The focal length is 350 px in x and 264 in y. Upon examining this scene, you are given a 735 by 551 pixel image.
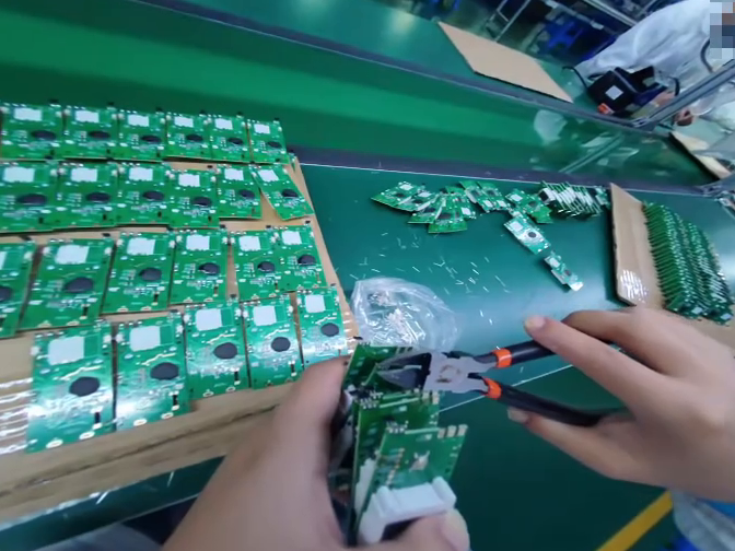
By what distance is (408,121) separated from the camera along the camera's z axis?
2.431 ft

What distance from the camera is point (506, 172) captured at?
54.9cm

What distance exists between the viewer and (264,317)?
234 mm

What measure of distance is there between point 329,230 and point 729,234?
1.324 m

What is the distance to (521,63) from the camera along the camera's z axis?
85.3 centimetres

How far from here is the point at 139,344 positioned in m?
0.206

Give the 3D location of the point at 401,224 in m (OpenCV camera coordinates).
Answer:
(0.041, -0.080, 0.398)

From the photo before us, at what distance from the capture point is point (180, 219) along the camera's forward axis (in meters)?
0.246

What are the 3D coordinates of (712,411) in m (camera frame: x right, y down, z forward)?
(0.131, 0.067, 0.133)

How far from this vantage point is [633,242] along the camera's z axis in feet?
1.924

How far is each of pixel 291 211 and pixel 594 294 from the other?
18.09 inches

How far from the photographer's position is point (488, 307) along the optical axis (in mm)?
392

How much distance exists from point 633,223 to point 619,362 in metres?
0.645

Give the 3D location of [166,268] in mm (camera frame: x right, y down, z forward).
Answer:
(-129, -7, 229)

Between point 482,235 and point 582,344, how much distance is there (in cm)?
31.6

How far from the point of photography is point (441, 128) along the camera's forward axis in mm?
824
